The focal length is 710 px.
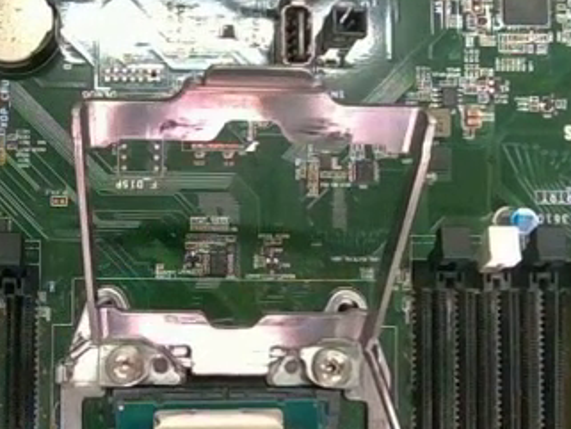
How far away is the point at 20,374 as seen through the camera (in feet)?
0.50

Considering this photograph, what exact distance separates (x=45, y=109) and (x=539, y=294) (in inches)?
4.78

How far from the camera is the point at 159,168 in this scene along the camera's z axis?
0.537ft

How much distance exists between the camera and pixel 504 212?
6.92 inches

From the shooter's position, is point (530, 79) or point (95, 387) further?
point (530, 79)

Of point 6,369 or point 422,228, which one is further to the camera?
point 422,228

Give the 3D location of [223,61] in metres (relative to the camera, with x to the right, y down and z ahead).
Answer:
(-0.015, -0.036, 0.168)

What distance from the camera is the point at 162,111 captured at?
160 millimetres

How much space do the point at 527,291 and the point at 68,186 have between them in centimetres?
10.7

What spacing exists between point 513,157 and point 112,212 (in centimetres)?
9.6

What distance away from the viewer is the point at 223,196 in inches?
6.52

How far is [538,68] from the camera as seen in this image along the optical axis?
0.18 m

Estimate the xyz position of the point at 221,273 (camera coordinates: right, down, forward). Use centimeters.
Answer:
(-1.5, 1.4, 16.4)

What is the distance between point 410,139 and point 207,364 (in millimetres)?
70

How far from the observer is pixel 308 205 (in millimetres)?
169

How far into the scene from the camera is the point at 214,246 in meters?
0.16

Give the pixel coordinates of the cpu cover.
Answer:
(205, 111)
